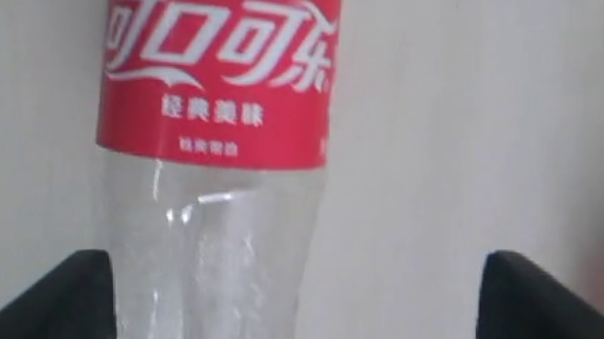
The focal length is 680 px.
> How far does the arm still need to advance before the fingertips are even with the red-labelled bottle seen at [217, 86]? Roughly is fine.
Still 4 centimetres.
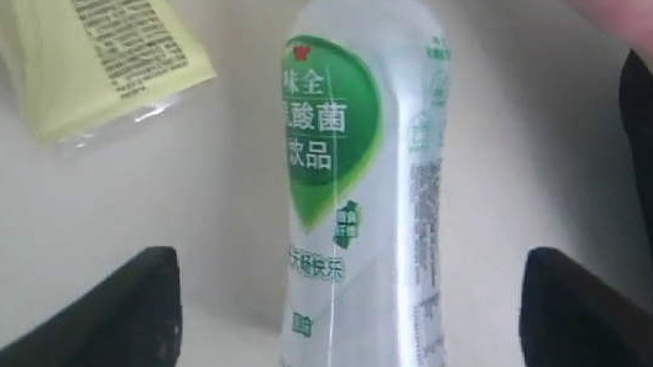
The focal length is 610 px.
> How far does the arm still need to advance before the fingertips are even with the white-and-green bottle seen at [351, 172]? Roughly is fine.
Still 8 centimetres.
